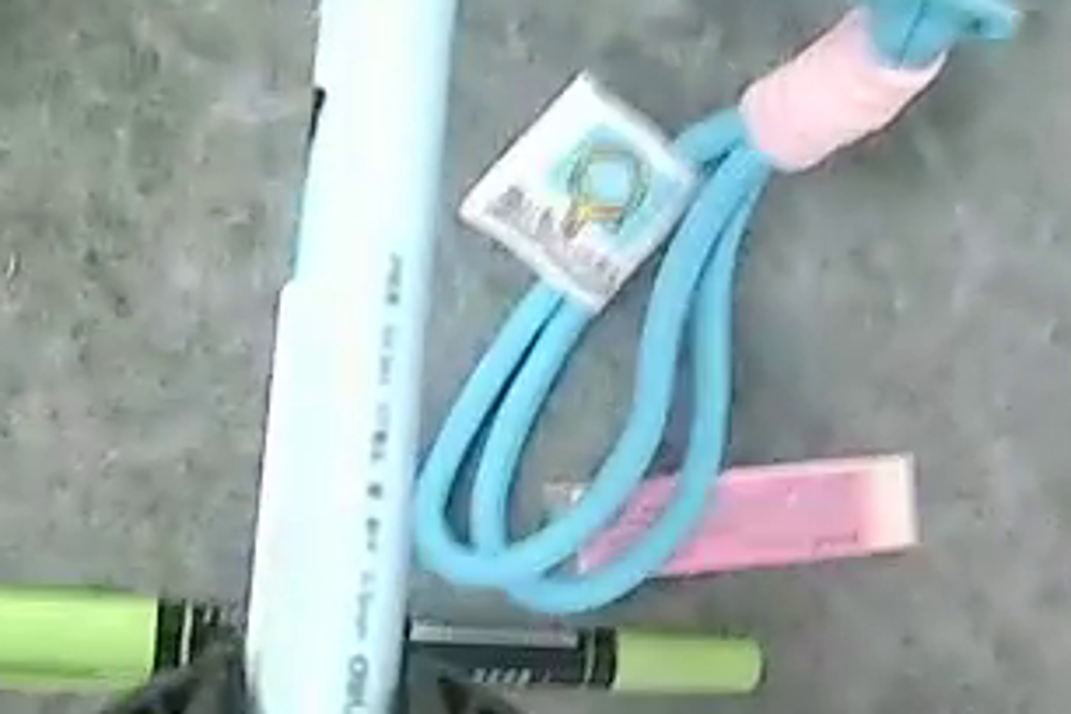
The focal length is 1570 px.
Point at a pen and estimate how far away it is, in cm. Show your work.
Location: (379, 141)
Edges: (279, 328), (422, 341)
Size in the image = sqrt((422 - 279)^2 + (341 - 328)^2) = 144 px
Actual size ≈ 1.2 cm
Depth = focal length * actual size / size in the image = 1570 * 1.2 / 144 = 13.1 cm
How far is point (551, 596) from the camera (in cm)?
26.2
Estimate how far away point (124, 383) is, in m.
0.252
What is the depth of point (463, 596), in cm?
26.1
